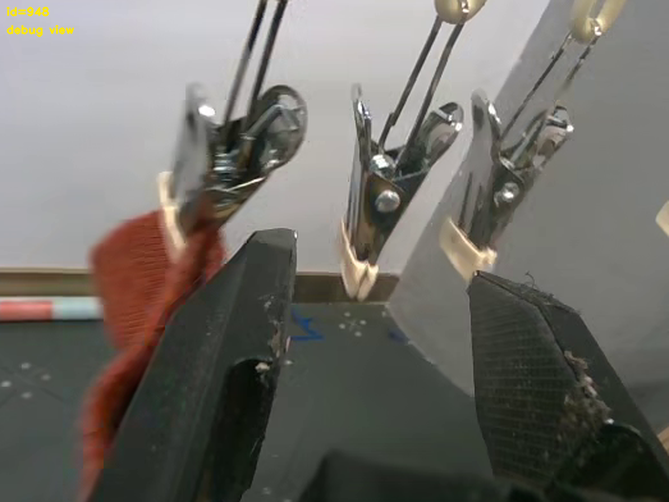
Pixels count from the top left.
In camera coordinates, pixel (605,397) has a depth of 6.4 cm.
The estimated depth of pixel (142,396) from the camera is 6.2 cm.
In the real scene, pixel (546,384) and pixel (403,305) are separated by 89.1 cm, point to point.
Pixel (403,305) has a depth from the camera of 95.2 cm.
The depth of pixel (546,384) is 7.1 cm.
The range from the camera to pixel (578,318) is 7.8 cm.
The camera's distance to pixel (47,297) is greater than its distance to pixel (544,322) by 66.0 cm.
